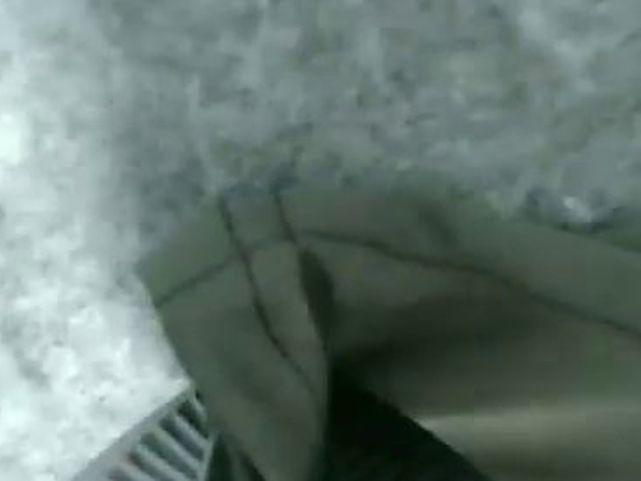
- What distance is the point at 577,197 from the camera at?
A. 115 millimeters B. 72 millimeters C. 45 millimeters D. 183 millimeters
- A.
- distance the point at 445,54 and the point at 52,216
A. 93 millimeters B. 58 millimeters C. 149 millimeters
- B.
- How far back from the lens is the point at 445,54?
A. 102 millimeters B. 209 millimeters
- A.
- Can you estimate how far the point at 139,330 is from the point at 421,391?
A. 45 millimeters B. 99 millimeters C. 214 millimeters D. 463 millimeters
- A.
- What's the distance between the point at 577,197 and the point at 80,275?
A. 235 millimeters B. 74 millimeters C. 132 millimeters
- B.
